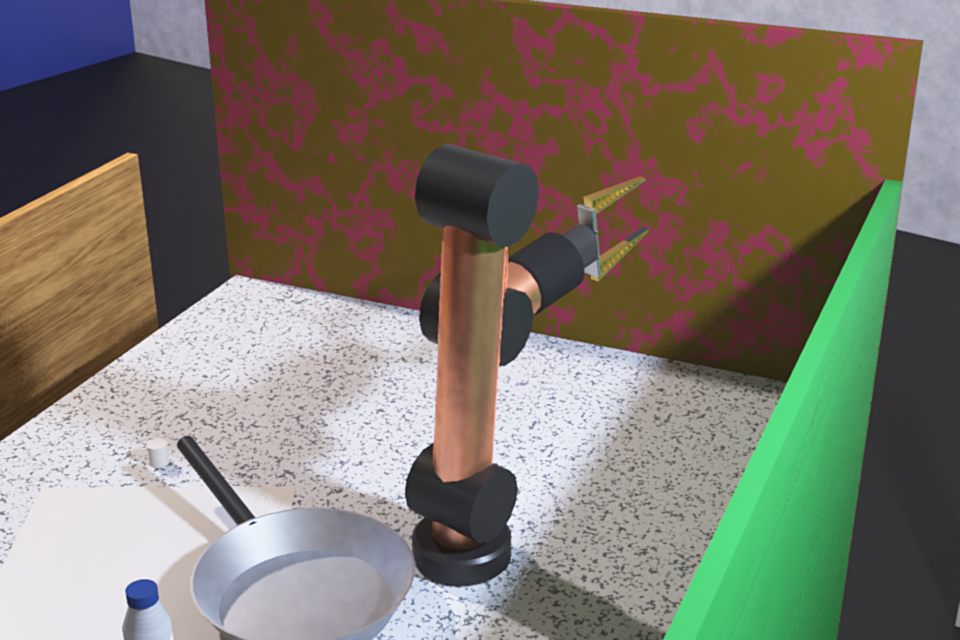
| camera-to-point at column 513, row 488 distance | 1.53 m |
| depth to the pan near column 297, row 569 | 1.54 m |
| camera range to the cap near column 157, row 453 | 1.73 m |
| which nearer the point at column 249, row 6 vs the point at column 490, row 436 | the point at column 490, row 436 |
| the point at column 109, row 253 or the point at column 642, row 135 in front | the point at column 642, row 135 |
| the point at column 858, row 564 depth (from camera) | 2.64 m |
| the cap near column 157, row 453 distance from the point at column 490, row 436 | 0.49 m |
